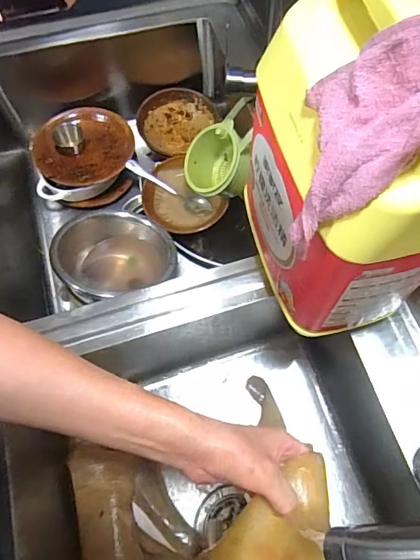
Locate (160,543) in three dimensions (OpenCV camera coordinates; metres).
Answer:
(-0.064, 0.360, 0.671)

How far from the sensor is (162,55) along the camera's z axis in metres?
0.963

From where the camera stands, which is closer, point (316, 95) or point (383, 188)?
point (383, 188)

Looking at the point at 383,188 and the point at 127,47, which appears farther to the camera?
the point at 127,47

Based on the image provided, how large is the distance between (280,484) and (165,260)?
509 mm

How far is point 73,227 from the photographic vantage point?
0.795 meters

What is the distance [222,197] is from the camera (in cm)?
82.9

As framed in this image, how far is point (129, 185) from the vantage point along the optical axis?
91.4 cm

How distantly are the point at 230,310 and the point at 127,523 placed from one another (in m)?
0.331

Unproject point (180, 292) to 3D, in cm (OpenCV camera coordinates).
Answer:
(-3.6, 1.3, 59.7)

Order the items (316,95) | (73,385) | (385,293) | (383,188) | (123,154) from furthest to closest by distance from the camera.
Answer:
(123,154) > (385,293) > (73,385) > (316,95) > (383,188)

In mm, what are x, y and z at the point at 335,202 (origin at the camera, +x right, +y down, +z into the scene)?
(92, -57, 318)

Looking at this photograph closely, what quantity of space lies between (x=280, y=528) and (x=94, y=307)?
32.7cm

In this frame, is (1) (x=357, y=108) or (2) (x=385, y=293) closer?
(1) (x=357, y=108)

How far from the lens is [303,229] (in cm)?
32.8

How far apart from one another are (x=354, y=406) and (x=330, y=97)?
1.783ft

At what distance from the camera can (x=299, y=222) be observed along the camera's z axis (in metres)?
0.339

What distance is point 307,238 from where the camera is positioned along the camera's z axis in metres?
0.332

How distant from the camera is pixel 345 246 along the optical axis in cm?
33.2

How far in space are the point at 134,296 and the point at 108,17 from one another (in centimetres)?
54.4

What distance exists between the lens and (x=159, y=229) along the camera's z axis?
822mm

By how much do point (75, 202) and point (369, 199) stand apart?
71.7 centimetres

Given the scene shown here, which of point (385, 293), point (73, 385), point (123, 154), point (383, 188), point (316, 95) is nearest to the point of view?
point (383, 188)
